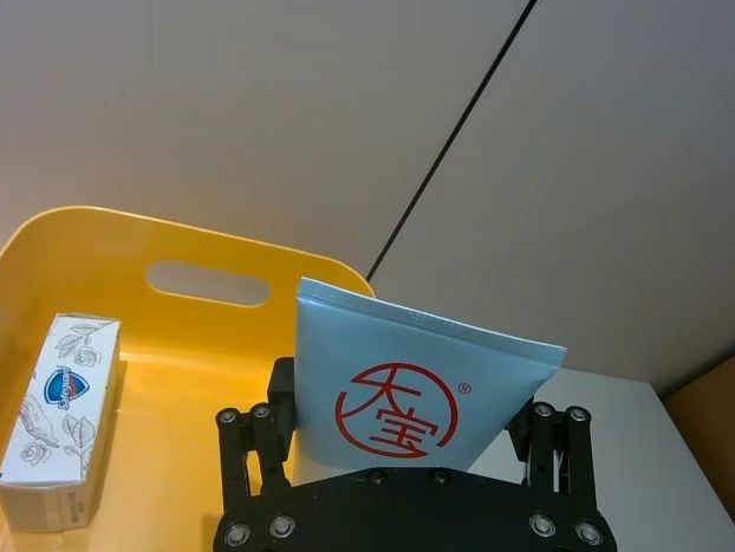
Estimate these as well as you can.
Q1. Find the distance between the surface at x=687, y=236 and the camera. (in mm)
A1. 398

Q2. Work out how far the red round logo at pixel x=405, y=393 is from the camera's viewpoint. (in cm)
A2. 14.1

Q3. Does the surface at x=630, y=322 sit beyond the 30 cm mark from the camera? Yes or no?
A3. yes

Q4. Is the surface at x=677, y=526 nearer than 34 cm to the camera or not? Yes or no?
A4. no

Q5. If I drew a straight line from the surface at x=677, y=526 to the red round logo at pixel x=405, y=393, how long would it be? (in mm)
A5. 482

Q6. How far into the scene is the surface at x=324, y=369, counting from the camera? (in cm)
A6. 14.0

